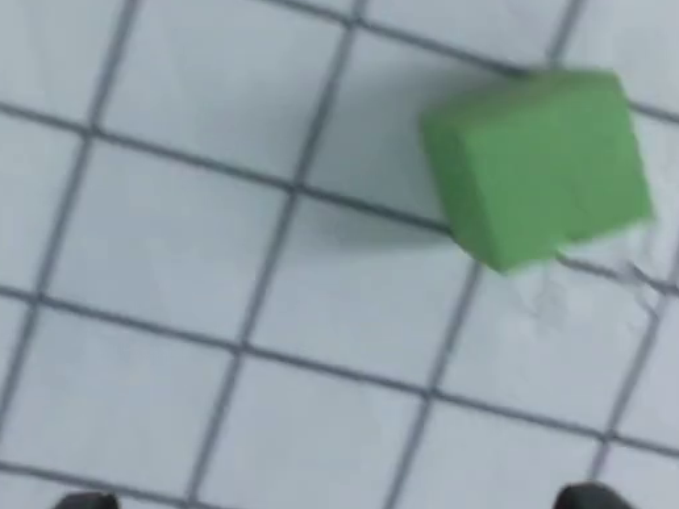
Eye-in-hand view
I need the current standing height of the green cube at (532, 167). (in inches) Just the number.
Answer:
1.5
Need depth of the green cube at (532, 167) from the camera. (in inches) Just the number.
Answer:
9.6
